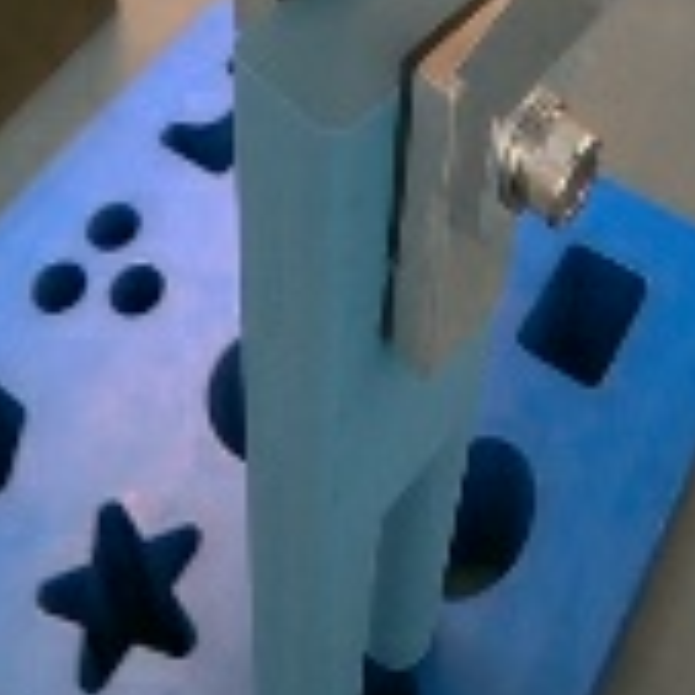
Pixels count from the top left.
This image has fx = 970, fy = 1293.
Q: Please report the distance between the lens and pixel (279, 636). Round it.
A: 8 inches
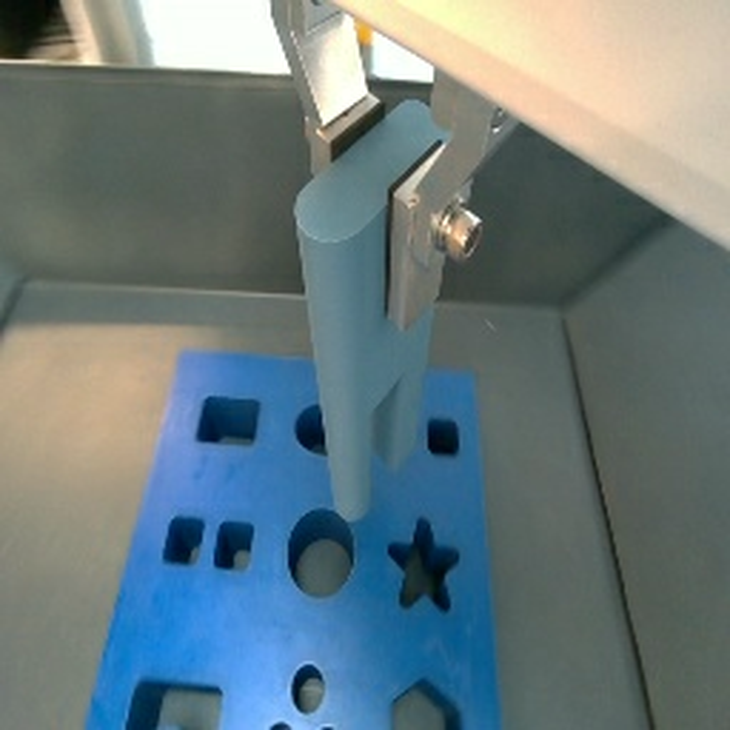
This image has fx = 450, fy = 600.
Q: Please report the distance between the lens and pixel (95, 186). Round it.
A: 15 inches
